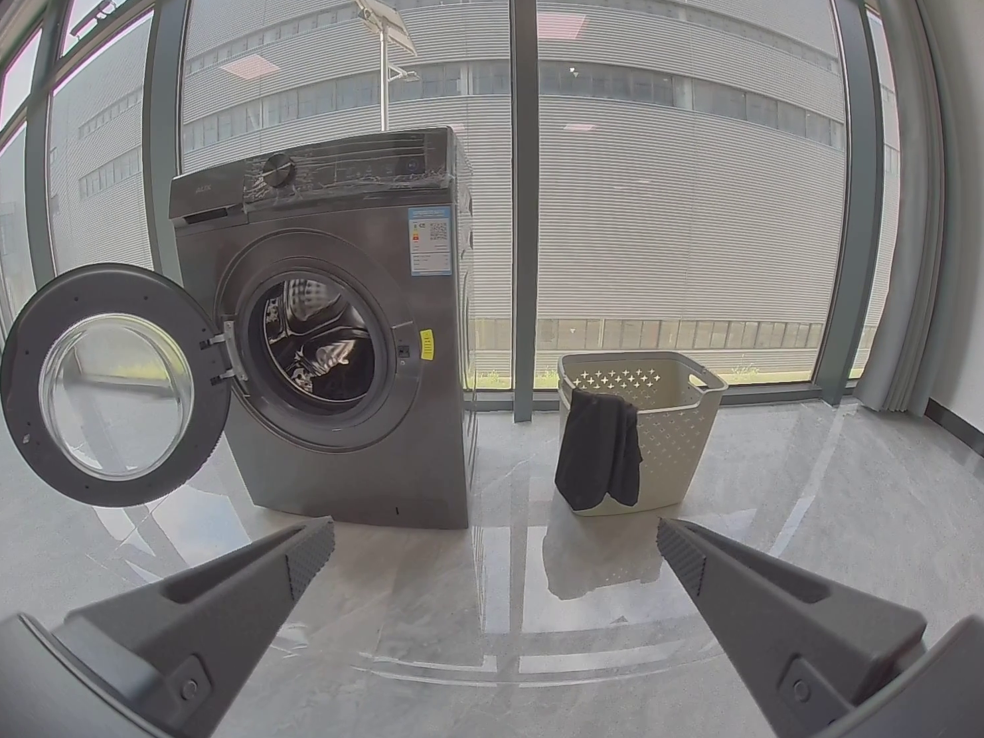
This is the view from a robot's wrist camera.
The straight-line distance between the black garment and the grey front-loading washing machine is 24 inches.
The width across the black garment works out to 7 inches.
